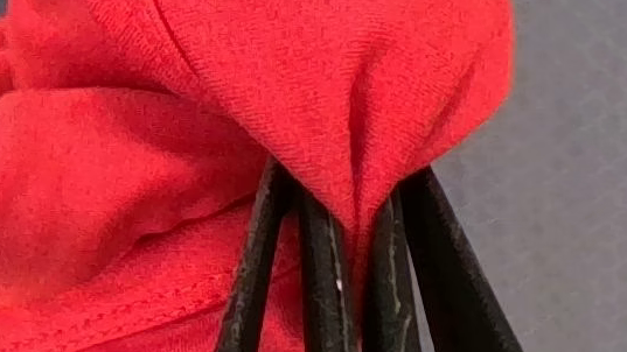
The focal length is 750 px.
Point [576, 301] appears at a camera distance of 249 millimetres.
As the crow flies, point [608, 72] to point [576, 301] is 74 millimetres.
In this image, the depth of point [608, 72] is roughly 237 millimetres.
As far as I can tell, point [562, 156] is 240 millimetres from the camera.
